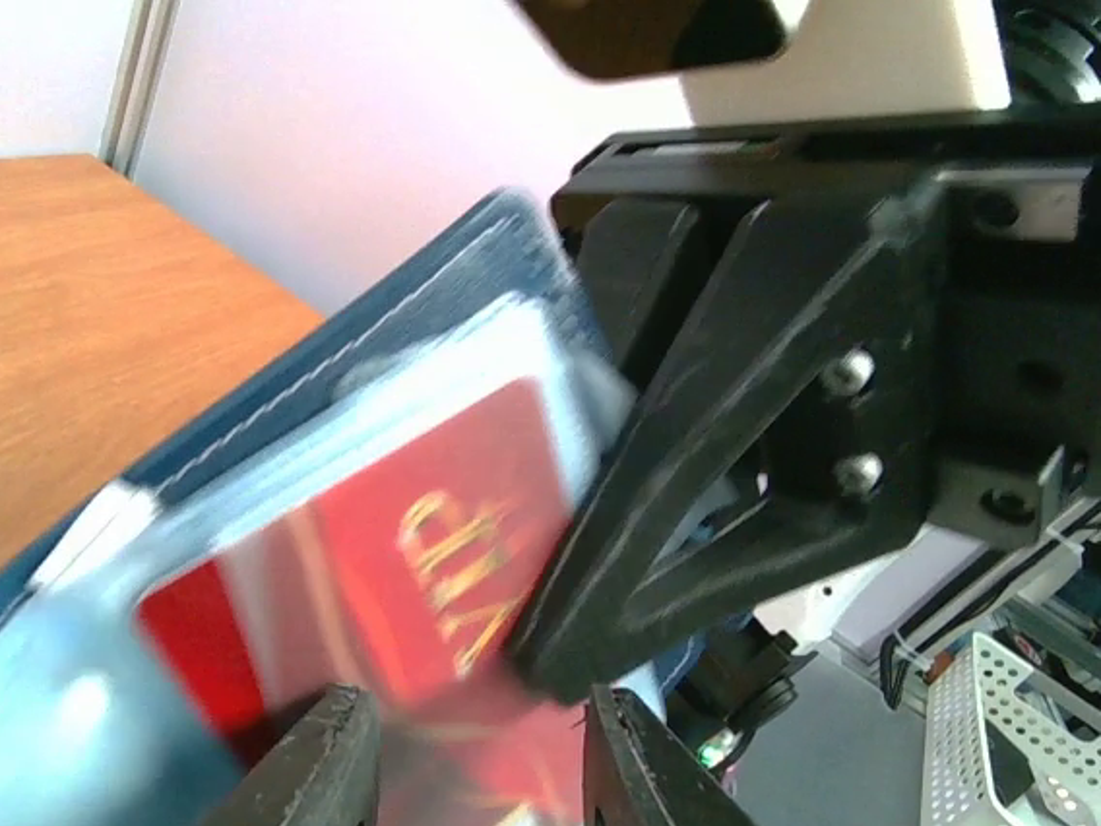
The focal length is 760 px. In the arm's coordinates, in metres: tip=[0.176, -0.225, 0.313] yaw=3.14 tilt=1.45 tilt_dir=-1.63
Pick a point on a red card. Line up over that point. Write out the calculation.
Red card: pixel (384, 582)
Spot straight below the gripper: (445, 771)
Error right in the image ≈ -0.018 m
Error up in the image ≈ 0.006 m
Image right, in the arm's axes = (cos(yaw), sin(yaw)) = (cos(3.14), sin(3.14)) = (-1.000, 0.002)
Image up, in the arm's axes = (-sin(yaw), cos(yaw)) = (-0.002, -1.000)
Move = error right × image right + error up × image up = -0.018 × (-1.000, 0.002) + 0.006 × (-0.002, -1.000) = (0.018, -0.006) m
Target = tip + move = (0.176, -0.225) + (0.018, -0.006) = (0.194, -0.231) m
Length of the move = √(0.018² + (-0.006)²) = 0.019 m
Lined up to begin with (within 0.02 m)? 0.019 < 0.02, so yes
